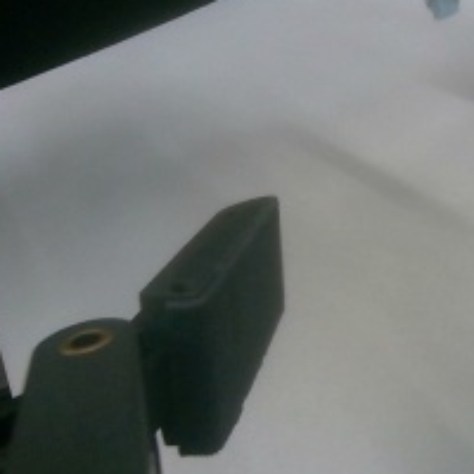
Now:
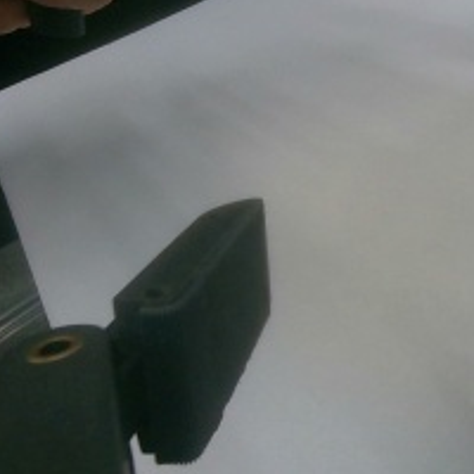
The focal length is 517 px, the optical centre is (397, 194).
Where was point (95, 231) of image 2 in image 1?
[58, 259]
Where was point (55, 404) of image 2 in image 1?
on the gripper
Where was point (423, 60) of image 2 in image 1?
[404, 89]
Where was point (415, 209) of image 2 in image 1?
[389, 251]
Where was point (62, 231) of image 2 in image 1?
[23, 257]
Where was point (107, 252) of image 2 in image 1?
[68, 283]
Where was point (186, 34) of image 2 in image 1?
[167, 49]
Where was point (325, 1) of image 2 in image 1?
[310, 21]
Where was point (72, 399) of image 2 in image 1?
on the gripper
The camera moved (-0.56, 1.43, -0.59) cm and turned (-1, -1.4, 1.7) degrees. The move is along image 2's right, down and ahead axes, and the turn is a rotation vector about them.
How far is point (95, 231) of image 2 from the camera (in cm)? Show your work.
In image 1: (58, 259)
Lens distortion: small
Without the rotation = (58, 259) rotated by (1, 1.4, -1.7) degrees = (78, 259)
Shift in y = 259 - 231 = 28 px
Pixels from centre = 259 - 194 = 65 px
Depth = (focal length * move down - pixels from centre * move ahead) / shift = (517 * 1.43 - 65 * (-0.59)) / 28 = (739.31 - (-38.35)) / 28 = 777.66 / 28 = 27.8 cm
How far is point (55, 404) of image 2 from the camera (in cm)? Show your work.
In image 1: it moves with the camera, so can't triangulate
Depth by eye: about 5.4 cm
